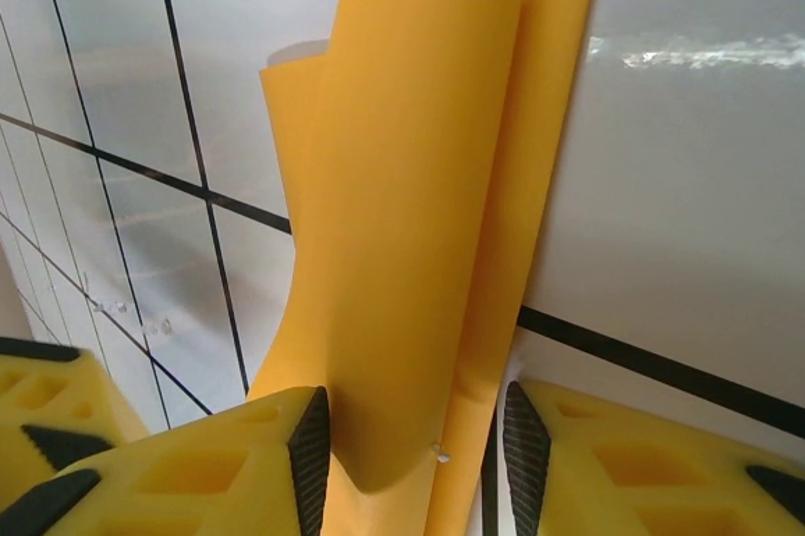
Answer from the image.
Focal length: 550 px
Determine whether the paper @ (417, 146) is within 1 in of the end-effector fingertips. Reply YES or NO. NO
